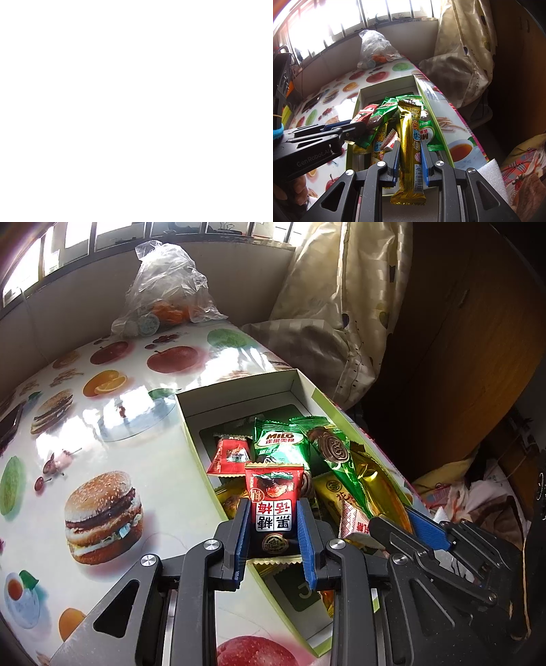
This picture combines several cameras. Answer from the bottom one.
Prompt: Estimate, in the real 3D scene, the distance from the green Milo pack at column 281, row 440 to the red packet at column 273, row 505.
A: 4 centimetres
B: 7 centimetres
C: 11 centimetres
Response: B: 7 centimetres

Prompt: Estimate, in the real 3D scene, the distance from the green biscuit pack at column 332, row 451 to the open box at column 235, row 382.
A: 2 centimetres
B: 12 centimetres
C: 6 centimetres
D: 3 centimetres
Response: B: 12 centimetres

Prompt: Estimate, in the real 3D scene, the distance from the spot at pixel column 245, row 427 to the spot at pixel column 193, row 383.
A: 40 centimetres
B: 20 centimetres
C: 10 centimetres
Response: C: 10 centimetres

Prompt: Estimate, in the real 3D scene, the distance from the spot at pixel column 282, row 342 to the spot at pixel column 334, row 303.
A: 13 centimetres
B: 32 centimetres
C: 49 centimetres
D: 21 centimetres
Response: D: 21 centimetres

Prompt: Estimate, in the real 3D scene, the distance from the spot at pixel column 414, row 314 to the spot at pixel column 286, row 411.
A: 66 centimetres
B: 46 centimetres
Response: A: 66 centimetres

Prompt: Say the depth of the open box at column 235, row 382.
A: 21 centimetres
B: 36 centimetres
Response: A: 21 centimetres

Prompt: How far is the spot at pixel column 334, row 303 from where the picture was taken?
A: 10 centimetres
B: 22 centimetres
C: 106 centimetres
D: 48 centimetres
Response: D: 48 centimetres

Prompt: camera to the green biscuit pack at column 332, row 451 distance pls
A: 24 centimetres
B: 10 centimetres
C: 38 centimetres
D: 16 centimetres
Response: D: 16 centimetres

